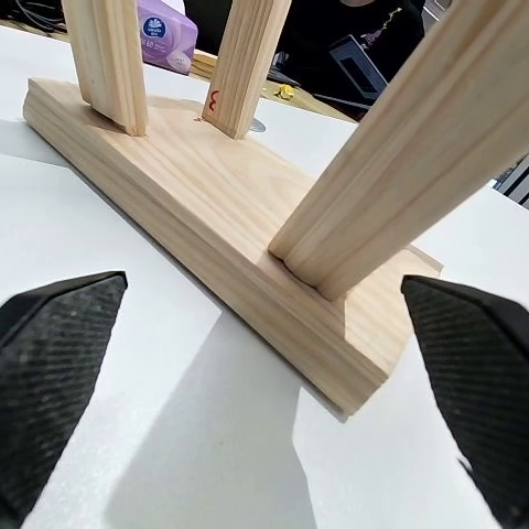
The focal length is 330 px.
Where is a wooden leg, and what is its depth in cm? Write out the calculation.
Pixel: (244, 54)
Edges: (218, 55), (267, 71)
Apparent size = sqrt((267 - 218)**2 + (71 - 55)**2) = 52 px
True size ~ 3.8 cm
Depth = focal length * true size / apparent size = 330 * 3.8 / 52 = 24.1 cm
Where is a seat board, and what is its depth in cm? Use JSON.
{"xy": [194, 193], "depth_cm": 16.5}
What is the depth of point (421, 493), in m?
0.124
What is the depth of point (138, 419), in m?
0.105
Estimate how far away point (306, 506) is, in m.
0.105
